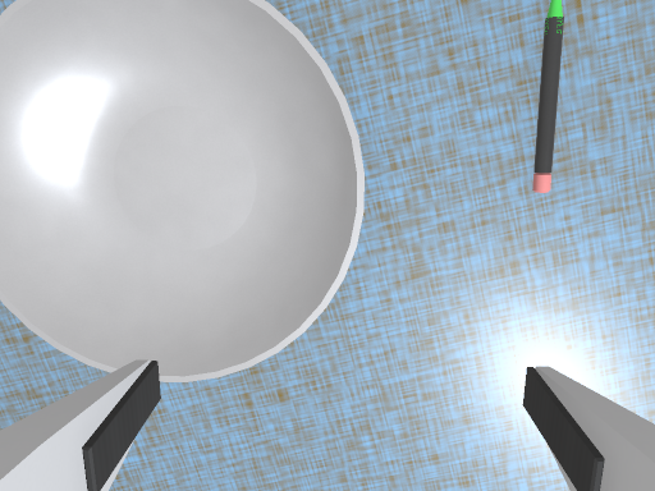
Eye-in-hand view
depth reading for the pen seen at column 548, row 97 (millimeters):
228
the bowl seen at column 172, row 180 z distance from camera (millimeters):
247
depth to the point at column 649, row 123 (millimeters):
237
